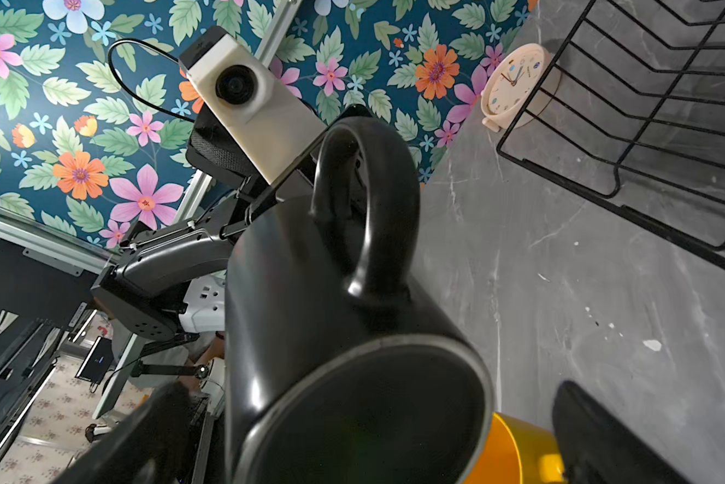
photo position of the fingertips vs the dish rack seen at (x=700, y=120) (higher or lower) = lower
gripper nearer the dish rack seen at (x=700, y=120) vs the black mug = black mug
